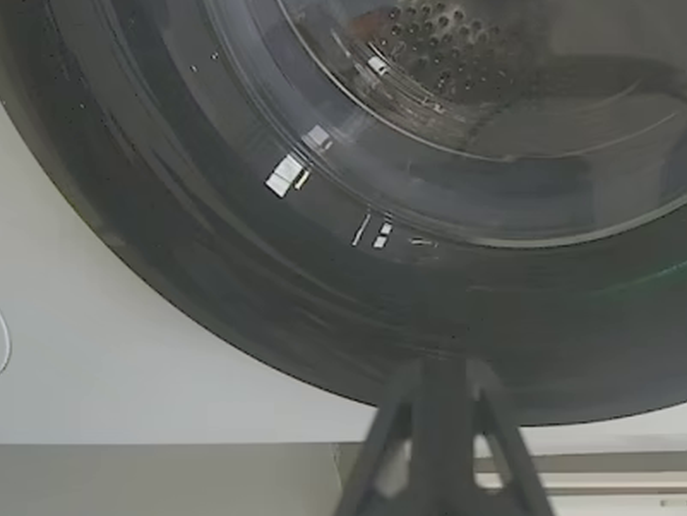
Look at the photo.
Say the depth of pixel 69,98. [centimeters] No need to be exact. Answer: 41 centimetres
Say the depth of pixel 538,307. [centimeters] No need to be exact. Answer: 42 centimetres
Order pixel 429,316 and pixel 36,494 by distance to the camera: which is closest? Answer: pixel 429,316
Let me know the depth of pixel 300,208. [centimeters] No need to be exact. Answer: 43 centimetres
Camera-to-pixel 292,340 range (centimeters)? No need to be exact. Answer: 44 centimetres
